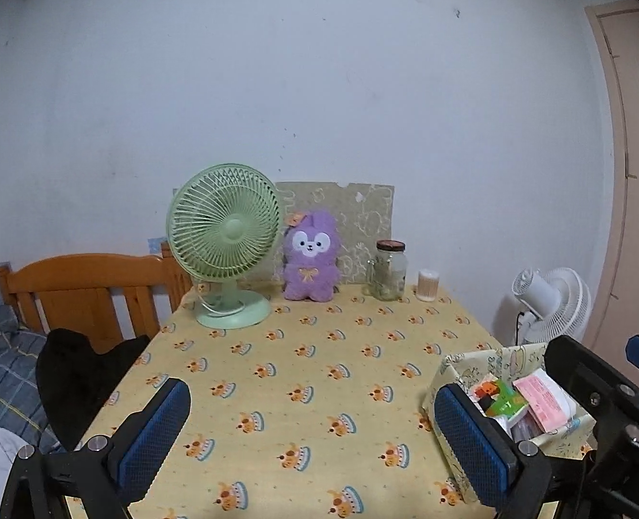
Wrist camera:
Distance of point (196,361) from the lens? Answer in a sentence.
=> The distance from the camera to point (196,361) is 45.6 centimeters.
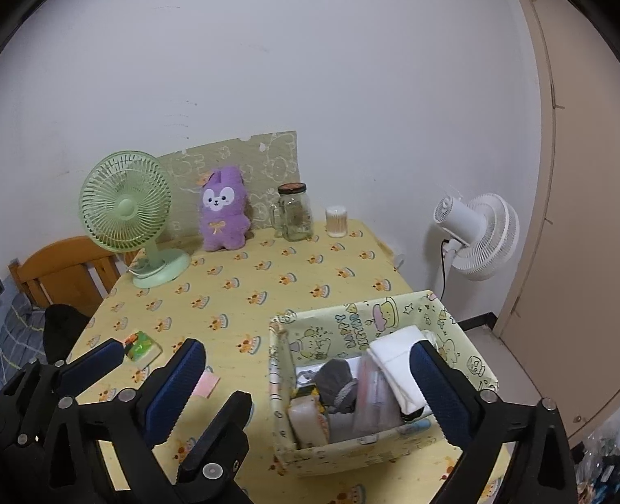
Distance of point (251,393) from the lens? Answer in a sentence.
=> The distance from the camera to point (251,393) is 28.0 centimeters.
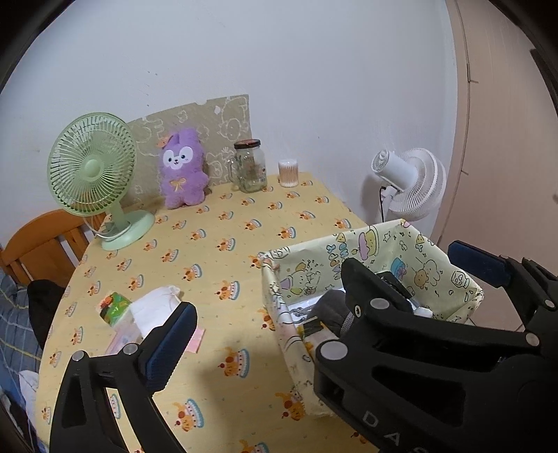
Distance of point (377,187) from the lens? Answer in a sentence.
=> The distance from the camera to point (377,187) is 86.5 centimeters.
